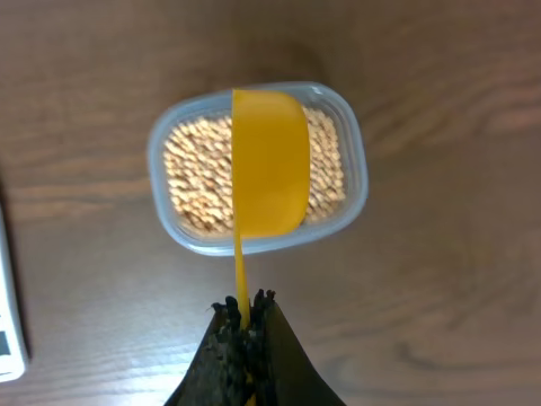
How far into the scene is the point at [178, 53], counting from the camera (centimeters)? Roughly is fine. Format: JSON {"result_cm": 34}
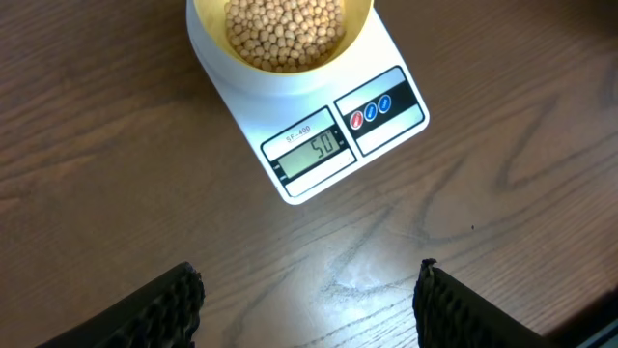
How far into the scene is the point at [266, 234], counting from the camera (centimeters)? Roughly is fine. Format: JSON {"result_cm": 29}
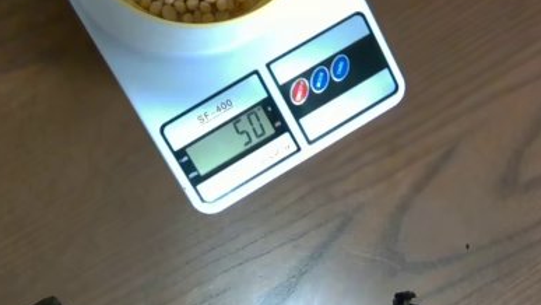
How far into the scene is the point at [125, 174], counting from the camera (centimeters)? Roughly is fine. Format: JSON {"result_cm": 28}
